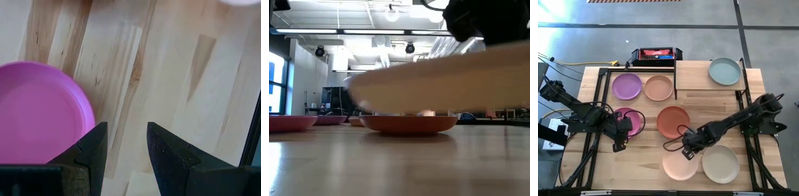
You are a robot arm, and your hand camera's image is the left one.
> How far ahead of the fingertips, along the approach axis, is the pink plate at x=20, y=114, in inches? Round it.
Approximately 6 inches.
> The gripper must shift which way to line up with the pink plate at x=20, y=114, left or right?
Left.
